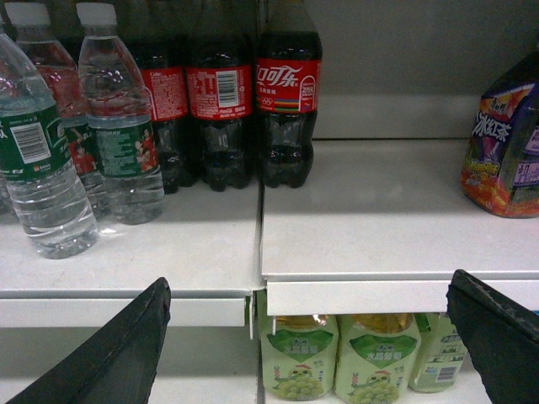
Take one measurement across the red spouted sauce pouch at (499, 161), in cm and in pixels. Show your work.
Physical size ≈ 15.2 cm
Edge pixels: (499, 78), (499, 215)
Size in pixels = 215 − 78 = 137 px
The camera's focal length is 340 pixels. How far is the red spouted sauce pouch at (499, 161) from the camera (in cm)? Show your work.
Depth = focal length × physical size ÷ size in pixels = 340 × 15.2 ÷ 137 = 37.7 cm
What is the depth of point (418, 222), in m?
0.373
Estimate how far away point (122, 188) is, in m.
0.364
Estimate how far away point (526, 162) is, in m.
0.348
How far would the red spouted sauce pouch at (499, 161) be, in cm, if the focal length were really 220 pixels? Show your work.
Depth = focal length × physical size ÷ size in pixels = 220 × 15.2 ÷ 137 = 24.4 cm
